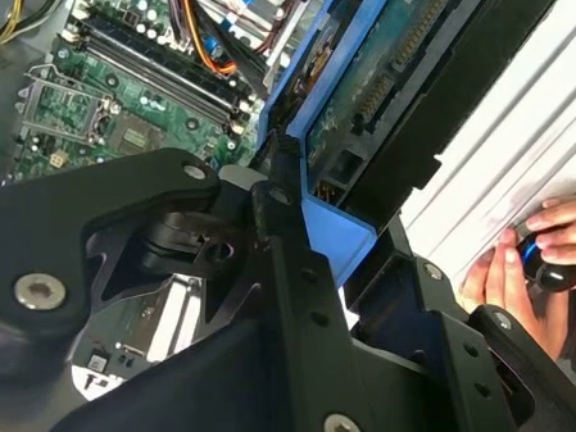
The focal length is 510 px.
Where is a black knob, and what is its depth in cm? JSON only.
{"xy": [550, 277], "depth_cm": 48.1}
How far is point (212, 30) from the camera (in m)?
0.36
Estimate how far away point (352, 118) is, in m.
0.13
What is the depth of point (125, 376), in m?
0.40
